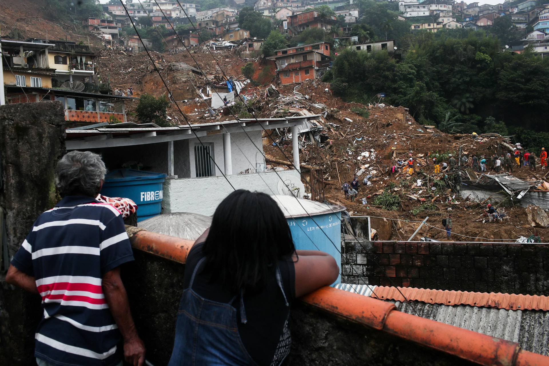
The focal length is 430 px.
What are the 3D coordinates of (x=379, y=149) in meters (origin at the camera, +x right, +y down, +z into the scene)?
(6.73, -2.11, 27.48)

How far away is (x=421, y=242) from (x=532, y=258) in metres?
2.28

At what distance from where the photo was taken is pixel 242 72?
5175cm

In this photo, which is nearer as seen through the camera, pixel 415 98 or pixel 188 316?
pixel 188 316

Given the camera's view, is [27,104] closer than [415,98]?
Yes

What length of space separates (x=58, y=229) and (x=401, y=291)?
5621 millimetres

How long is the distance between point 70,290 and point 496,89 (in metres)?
47.4

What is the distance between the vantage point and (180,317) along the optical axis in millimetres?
1601

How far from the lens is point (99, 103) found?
2567 cm

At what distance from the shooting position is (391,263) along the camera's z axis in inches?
412

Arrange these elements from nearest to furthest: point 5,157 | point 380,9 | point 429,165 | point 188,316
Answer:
point 188,316 → point 5,157 → point 429,165 → point 380,9

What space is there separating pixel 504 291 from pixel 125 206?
9314 millimetres

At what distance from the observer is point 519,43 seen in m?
69.7

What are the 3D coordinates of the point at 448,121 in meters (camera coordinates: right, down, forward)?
(15.43, -5.45, 38.22)

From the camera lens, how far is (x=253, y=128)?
46.7 ft

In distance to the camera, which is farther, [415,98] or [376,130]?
[415,98]

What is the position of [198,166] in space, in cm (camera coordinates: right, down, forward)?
(-223, -49, 1266)

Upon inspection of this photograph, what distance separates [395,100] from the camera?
3934cm

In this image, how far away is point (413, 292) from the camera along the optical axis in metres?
6.43

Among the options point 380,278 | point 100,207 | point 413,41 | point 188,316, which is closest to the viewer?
point 188,316

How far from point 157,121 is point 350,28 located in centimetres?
4068

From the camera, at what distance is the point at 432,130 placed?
3180 centimetres

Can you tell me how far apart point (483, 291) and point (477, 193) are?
12591 millimetres
